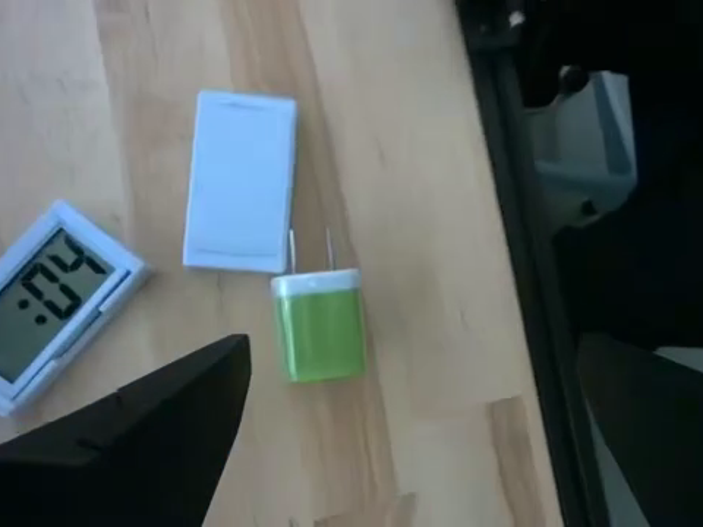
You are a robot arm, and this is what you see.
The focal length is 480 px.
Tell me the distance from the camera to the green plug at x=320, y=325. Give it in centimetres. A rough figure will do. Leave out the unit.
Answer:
15
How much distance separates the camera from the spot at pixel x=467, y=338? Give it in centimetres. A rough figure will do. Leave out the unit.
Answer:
18
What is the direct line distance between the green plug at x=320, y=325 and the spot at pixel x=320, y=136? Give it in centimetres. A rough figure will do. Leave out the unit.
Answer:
8
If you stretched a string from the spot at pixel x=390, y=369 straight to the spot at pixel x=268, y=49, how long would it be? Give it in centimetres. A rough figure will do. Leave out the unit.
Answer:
13
